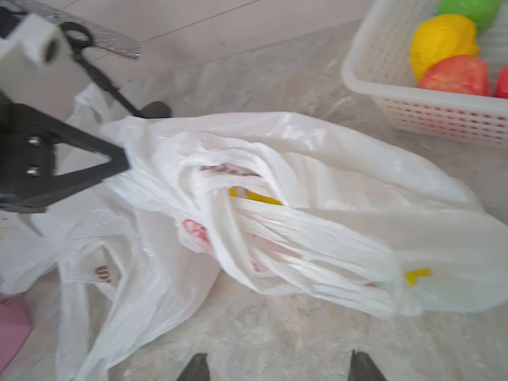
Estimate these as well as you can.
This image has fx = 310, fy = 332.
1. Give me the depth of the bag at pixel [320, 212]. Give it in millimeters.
about 212 mm
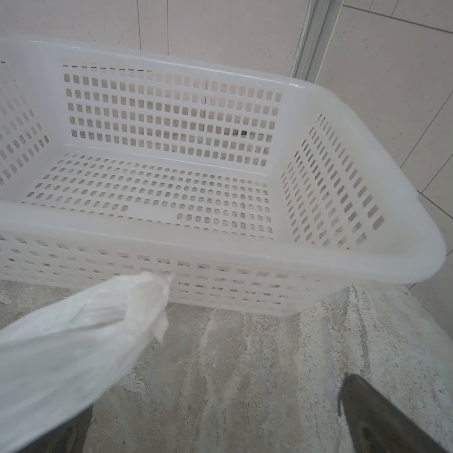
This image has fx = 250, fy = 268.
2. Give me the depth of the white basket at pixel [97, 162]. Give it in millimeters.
about 322 mm
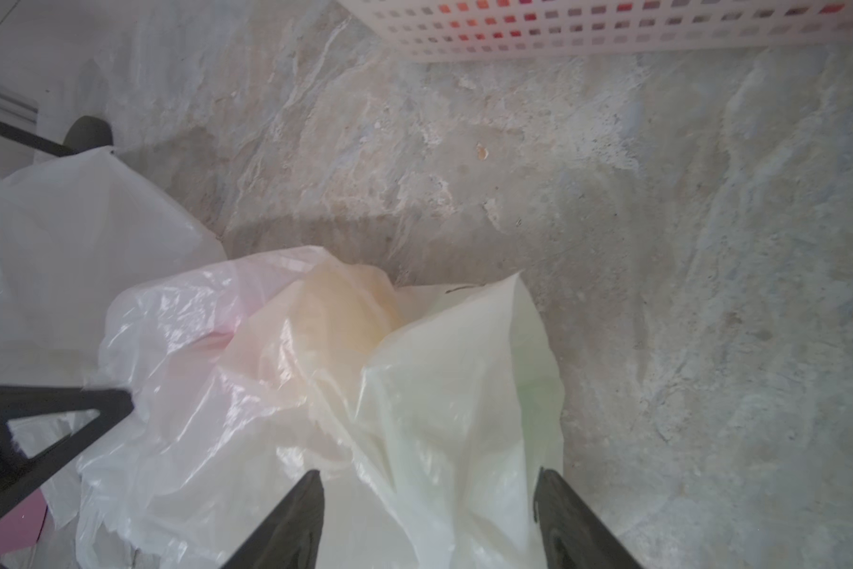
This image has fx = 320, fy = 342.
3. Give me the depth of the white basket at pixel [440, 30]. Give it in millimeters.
about 190 mm
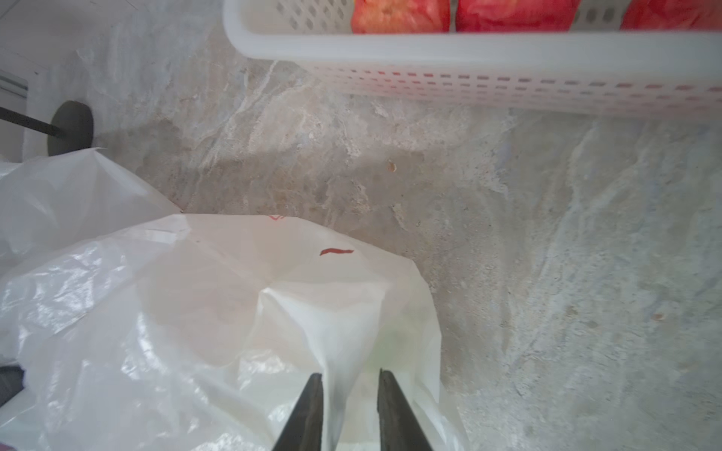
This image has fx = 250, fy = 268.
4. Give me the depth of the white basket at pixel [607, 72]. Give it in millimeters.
about 99 mm
